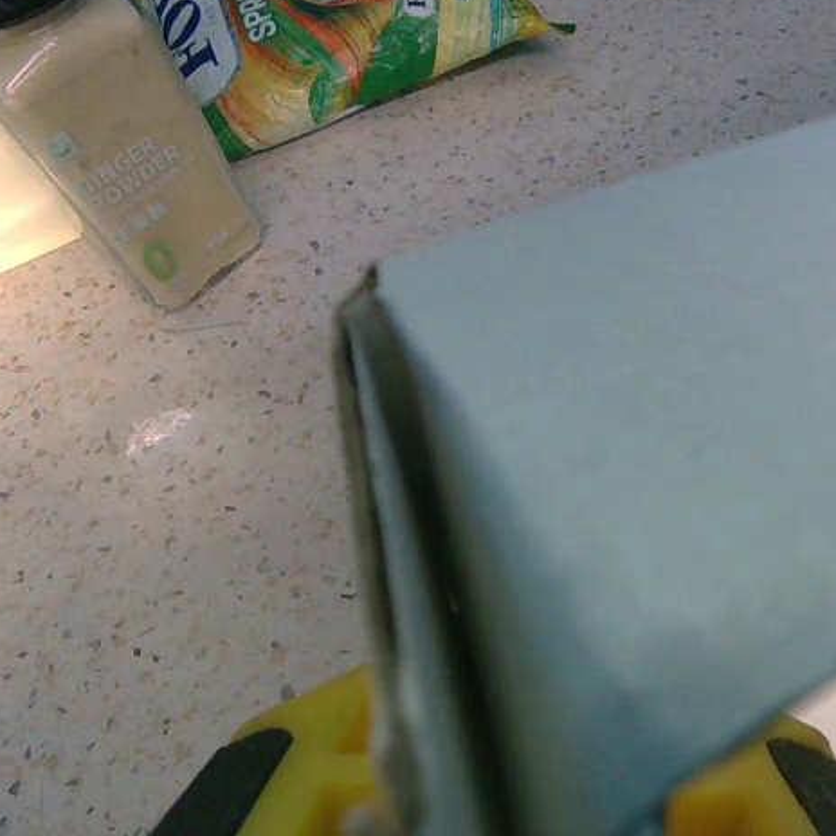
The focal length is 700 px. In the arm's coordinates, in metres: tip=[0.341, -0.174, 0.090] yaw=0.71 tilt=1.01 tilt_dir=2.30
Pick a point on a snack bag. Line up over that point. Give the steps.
Snack bag: pixel (280, 53)
Where the gripper would land: (540, 728)
Gap right in the image ≈ -0.089 m
Gap up in the image ≈ 0.214 m
Image right, in the arm's axes = (cos(yaw), sin(yaw)) = (cos(0.71), sin(0.71)) = (0.758, 0.652)
Image up, in the arm's axes = (-sin(yaw), cos(yaw)) = (-0.652, 0.758)
Move = gap right × image right + gap up × image up = -0.089 × (0.758, 0.652) + 0.214 × (-0.652, 0.758) = (-0.207, 0.104) m
Goal = tip + move = (0.341, -0.174) + (-0.207, 0.104) = (0.134, -0.070) m
Length of the move = √((-0.207)² + 0.104²) = 0.232 m
Lined up to begin with (within 0.02 m)? 0.232 ≥ 0.02, so no
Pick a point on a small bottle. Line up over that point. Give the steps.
Small bottle: pixel (76, 72)
Where the gripper would land: (540, 728)
Gap right in the image ≈ -0.104 m
Gap up in the image ≈ 0.128 m
Image right, in the arm's axes = (cos(yaw), sin(yaw)) = (cos(0.71), sin(0.71)) = (0.758, 0.652)
Image up, in the arm's axes = (-sin(yaw), cos(yaw)) = (-0.652, 0.758)
Move = gap right × image right + gap up × image up = -0.104 × (0.758, 0.652) + 0.128 × (-0.652, 0.758) = (-0.162, 0.029) m
Goal = tip + move = (0.341, -0.174) + (-0.162, 0.029) = (0.179, -0.145) m
Length of the move = √((-0.162)² + 0.029²) = 0.165 m
Lined up to begin with (within 0.02 m)? 0.165 ≥ 0.02, so no
